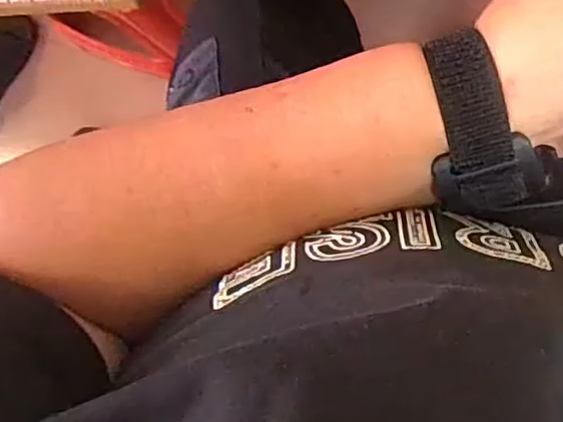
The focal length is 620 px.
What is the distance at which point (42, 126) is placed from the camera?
3.929 feet

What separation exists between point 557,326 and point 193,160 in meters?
0.130

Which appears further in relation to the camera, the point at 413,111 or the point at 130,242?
the point at 130,242

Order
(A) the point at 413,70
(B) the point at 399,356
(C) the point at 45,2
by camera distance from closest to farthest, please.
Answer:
(B) the point at 399,356, (A) the point at 413,70, (C) the point at 45,2

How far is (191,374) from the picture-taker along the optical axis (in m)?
0.148

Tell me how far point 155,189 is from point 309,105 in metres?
0.060

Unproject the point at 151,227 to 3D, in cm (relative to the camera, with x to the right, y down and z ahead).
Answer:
(-4.3, 0.5, 22.3)

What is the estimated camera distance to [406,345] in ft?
0.486

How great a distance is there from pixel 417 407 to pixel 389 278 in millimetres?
45

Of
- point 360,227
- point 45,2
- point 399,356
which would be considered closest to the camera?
point 399,356

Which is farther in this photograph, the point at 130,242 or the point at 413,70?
the point at 130,242

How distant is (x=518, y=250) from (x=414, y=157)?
47 mm

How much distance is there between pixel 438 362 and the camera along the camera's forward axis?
0.486 feet

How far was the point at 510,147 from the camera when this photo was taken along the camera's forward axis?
198mm

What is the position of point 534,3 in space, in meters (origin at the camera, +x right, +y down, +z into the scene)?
(0.083, -0.068, 0.186)

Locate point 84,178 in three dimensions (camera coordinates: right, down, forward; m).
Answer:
(-0.067, -0.012, 0.227)

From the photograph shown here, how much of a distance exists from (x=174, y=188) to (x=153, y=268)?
0.029 meters

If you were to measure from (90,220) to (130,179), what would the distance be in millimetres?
19

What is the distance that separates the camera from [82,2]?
65.7cm

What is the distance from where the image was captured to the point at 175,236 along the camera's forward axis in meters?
0.225

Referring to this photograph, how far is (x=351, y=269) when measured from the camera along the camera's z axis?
7.65 inches

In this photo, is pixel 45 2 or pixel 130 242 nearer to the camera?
pixel 130 242

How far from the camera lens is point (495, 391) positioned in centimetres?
14.8
